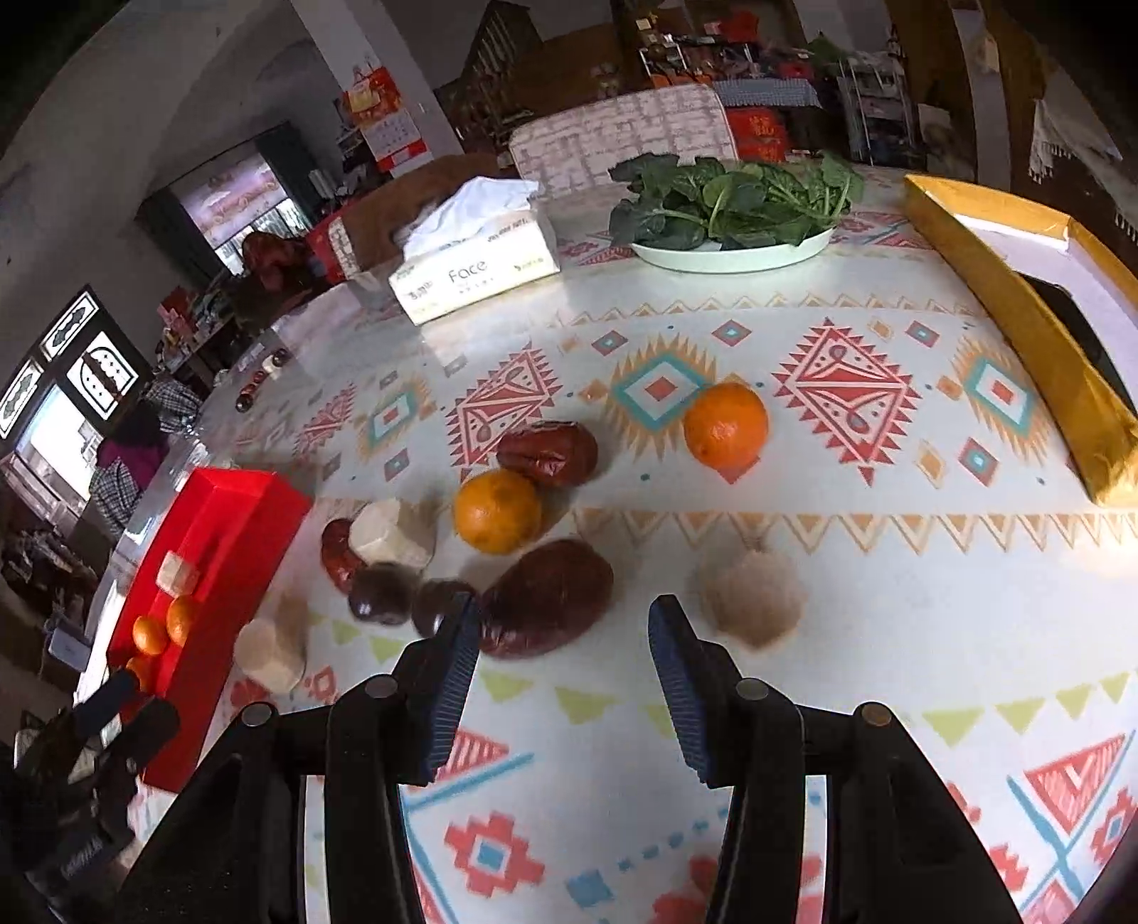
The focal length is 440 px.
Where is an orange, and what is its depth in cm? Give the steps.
Pixel: (496, 505)
Endpoints: (454, 511), (541, 511)
Size in the image = 541 - 454 = 87 px
Physical size: about 3.3 cm
Depth = focal length * physical size / size in the image = 440 * 3.3 / 87 = 16.7 cm
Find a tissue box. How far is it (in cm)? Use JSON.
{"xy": [511, 251], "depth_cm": 30.9}
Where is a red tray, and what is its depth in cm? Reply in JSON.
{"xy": [203, 524], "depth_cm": 32.0}
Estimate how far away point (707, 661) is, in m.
0.085
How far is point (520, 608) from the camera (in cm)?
12.8
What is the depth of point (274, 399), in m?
0.438
